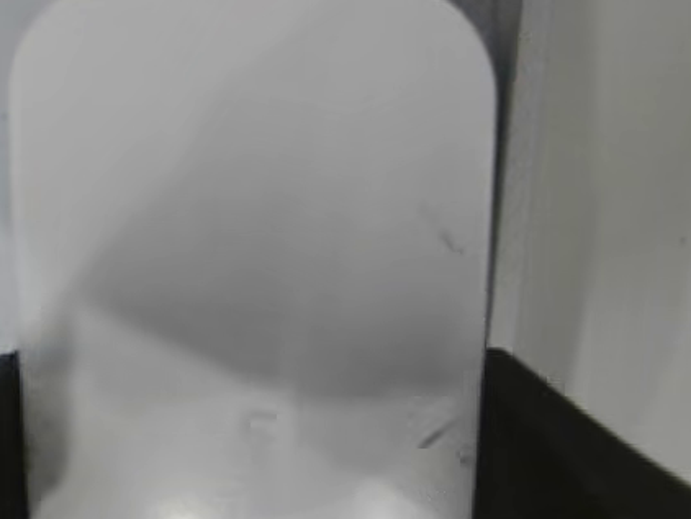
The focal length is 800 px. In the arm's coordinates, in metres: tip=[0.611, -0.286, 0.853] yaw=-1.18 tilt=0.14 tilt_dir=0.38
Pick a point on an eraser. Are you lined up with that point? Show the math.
Eraser: at (252, 315)
Spot straight below the gripper: (246, 403)
Error right in the picture ≈ 0.001 m
Error up in the picture ≈ 0.020 m
Picture right, in the arm's axes = (cos(yaw), sin(yaw)) = (cos(-1.18), sin(-1.18)) = (0.381, -0.925)
Picture up, in the arm's axes = (-sin(yaw), cos(yaw)) = (0.925, 0.381)
Move = error right * picture right + error up * picture up = 0.001 * (0.381, -0.925) + 0.020 * (0.925, 0.381) = (0.019, 0.007) m
New position = tip + move = (0.611, -0.286) + (0.019, 0.007) = (0.630, -0.279) m
Length of the move = sqrt(0.019^2 + 0.007^2) = 0.02025 m
Lined up (within 0.02 m)? 0.02025 >= 0.02, so no
